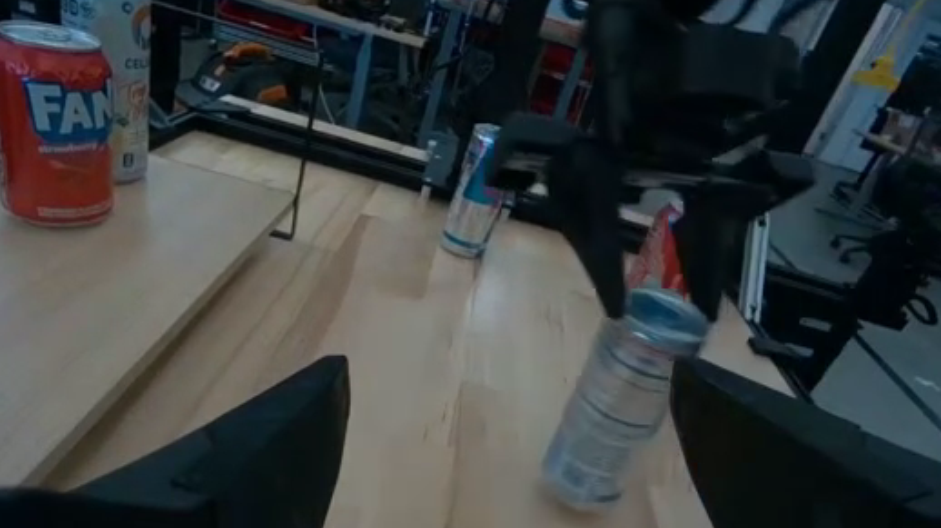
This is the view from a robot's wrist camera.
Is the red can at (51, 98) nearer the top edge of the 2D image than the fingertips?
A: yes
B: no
A: yes
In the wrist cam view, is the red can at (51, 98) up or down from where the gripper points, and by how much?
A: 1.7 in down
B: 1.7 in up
B: 1.7 in up
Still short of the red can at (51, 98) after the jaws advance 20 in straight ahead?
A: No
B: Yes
A: No
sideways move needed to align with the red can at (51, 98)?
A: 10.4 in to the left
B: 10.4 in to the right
A: 10.4 in to the left
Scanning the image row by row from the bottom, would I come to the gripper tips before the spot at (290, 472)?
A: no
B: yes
A: no
